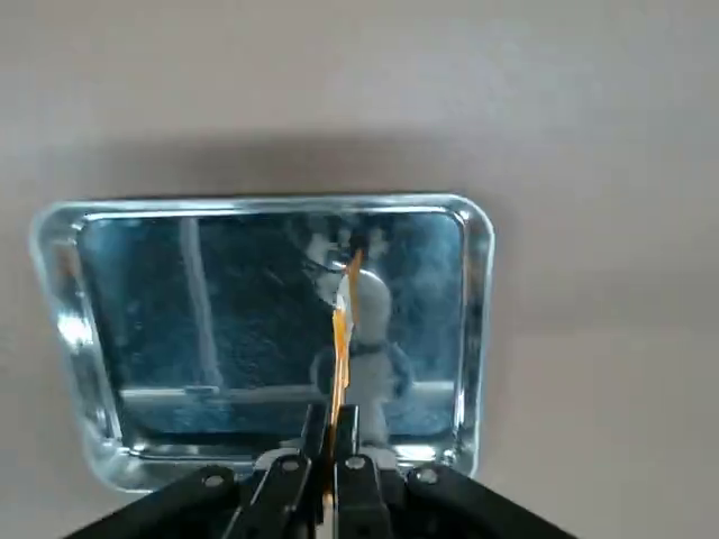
how far away is pixel (x=115, y=304) from the brush at pixel (x=339, y=320)
Use a full sentence.
A string stretched from the brush at pixel (x=339, y=320) to pixel (x=115, y=304) would measure 17.7 centimeters.
Going by depth from the camera, is pixel (x=519, y=325) the nearer one relative to the brush at pixel (x=339, y=320)? Yes or no?
No
How much distance separates the camera from pixel (x=115, y=304)? Tell me briefly.
The scene depth at pixel (x=115, y=304) is 28.2 centimeters.
Quick sanity check: pixel (x=447, y=157) more than 10 centimeters out from the camera? Yes or no?
Yes
